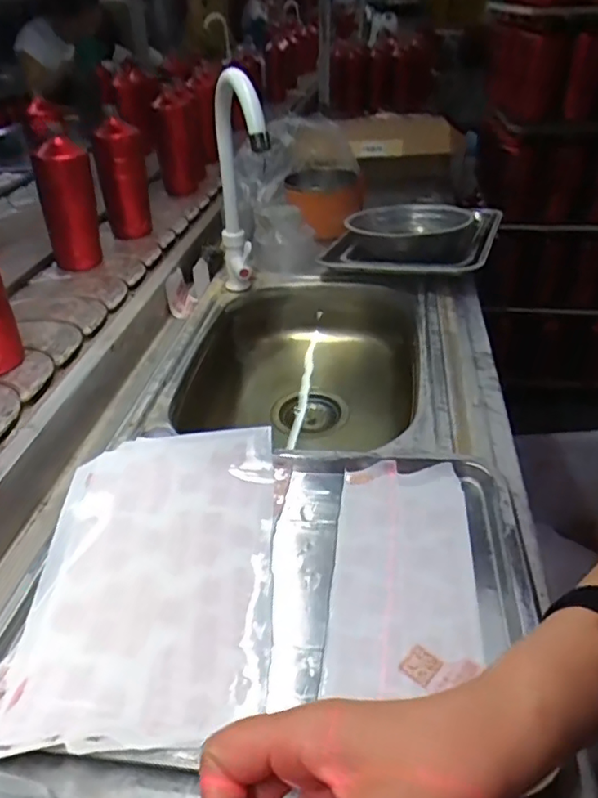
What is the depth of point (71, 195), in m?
0.88
